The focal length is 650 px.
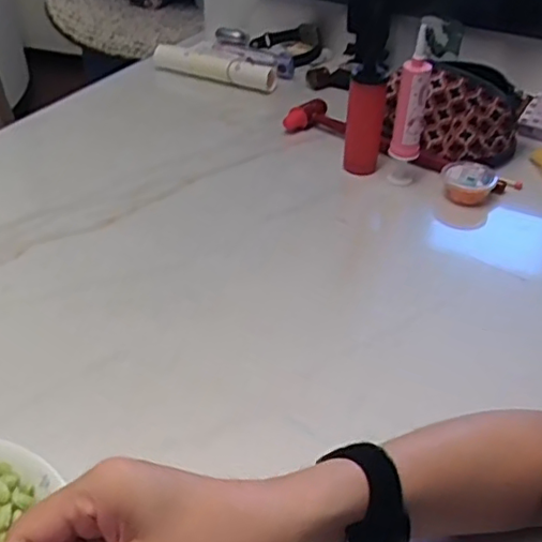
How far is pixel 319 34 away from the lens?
1211 mm

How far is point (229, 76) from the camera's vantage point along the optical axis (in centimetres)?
105.8

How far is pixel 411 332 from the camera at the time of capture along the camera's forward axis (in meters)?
0.704

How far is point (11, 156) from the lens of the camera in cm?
86.5

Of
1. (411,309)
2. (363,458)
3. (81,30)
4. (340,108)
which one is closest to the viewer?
(363,458)

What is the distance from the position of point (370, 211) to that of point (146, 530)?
1.809 ft

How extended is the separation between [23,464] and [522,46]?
0.958 metres

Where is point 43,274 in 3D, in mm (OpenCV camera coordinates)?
(-229, 4, 667)

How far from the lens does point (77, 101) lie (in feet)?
3.312

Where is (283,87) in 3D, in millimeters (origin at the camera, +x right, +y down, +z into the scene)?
(20, -300, 1074)

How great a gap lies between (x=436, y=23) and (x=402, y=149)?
291 millimetres

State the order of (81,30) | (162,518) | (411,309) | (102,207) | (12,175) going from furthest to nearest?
(81,30) > (12,175) > (102,207) > (411,309) > (162,518)

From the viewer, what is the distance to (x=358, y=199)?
781 mm

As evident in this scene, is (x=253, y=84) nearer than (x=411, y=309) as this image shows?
No

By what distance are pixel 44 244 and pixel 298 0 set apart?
70.9 centimetres

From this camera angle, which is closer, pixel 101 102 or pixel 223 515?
pixel 223 515

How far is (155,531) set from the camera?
28.0 cm

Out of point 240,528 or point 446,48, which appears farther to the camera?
point 446,48

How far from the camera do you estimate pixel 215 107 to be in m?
1.064

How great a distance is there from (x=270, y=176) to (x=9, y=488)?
496mm

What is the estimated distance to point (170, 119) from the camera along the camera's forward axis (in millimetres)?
1056

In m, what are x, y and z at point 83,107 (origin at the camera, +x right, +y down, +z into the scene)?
(-0.286, -0.249, 1.012)

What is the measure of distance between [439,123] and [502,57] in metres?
0.269
